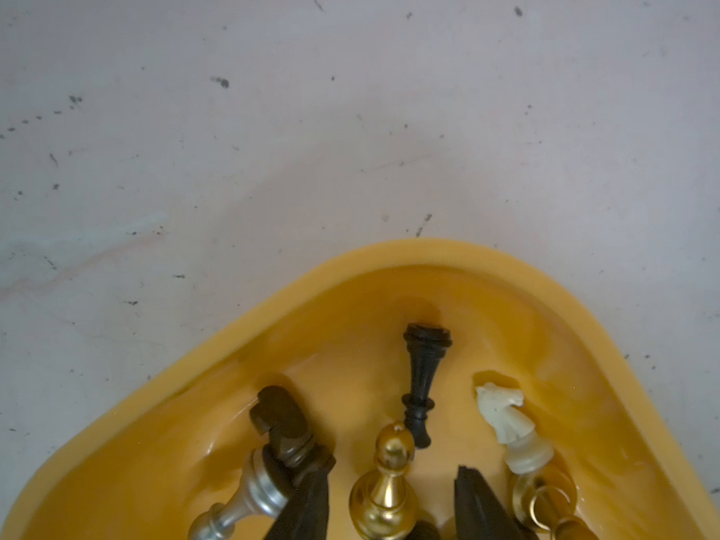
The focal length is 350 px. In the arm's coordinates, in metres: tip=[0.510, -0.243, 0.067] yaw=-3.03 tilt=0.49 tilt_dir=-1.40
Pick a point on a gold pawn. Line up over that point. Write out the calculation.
Gold pawn: at (384, 492)
Going straight down, the gripper lands at: (395, 444)
Error right in the picture: about -0.005 m
Error up in the picture: about -0.017 m
Picture right, in the arm's axes = (cos(yaw), sin(yaw)) = (cos(-3.03), sin(-3.03)) = (-0.994, -0.111)
Picture up, in the arm's axes = (-sin(yaw), cos(yaw)) = (0.111, -0.994)
Move = error right * picture right + error up * picture up = -0.005 * (-0.994, -0.111) + (-0.017) * (0.111, -0.994) = (0.003, 0.017) m
Goal = tip + move = (0.510, -0.243) + (0.003, 0.017) = (0.513, -0.226) m
Distance to move = sqrt(0.003^2 + 0.017^2) = 0.017 m
Lined up to begin with (within 0.02 m)? 0.017 < 0.02, so yes
